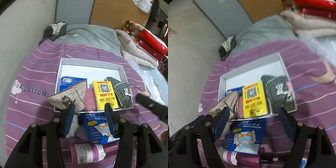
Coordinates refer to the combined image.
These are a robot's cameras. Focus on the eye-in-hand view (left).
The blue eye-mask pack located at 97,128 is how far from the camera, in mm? It's roughly 167 mm from the lens.
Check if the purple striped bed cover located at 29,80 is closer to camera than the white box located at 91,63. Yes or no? yes
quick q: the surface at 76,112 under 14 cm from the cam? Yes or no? no
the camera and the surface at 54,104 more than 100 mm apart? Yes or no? yes
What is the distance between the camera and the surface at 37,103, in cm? 20.0 cm.
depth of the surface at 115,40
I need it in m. 0.650 m from the camera.
